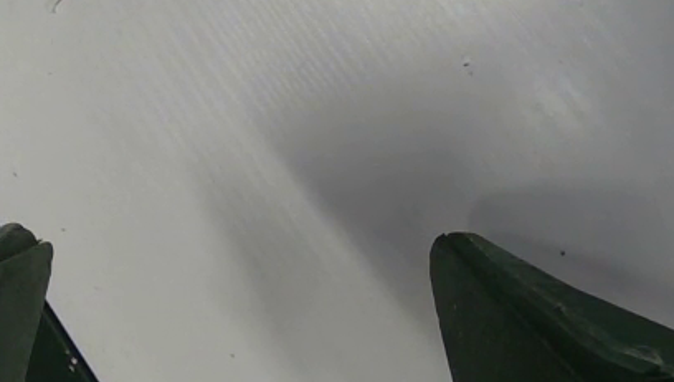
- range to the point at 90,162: 0.228 meters
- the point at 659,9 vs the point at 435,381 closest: the point at 659,9
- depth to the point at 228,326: 0.220 meters
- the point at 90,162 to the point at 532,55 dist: 0.147 meters
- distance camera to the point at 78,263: 0.251 meters
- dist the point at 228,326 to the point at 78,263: 0.069 meters
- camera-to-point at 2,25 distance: 0.228 meters
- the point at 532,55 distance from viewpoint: 0.145 meters
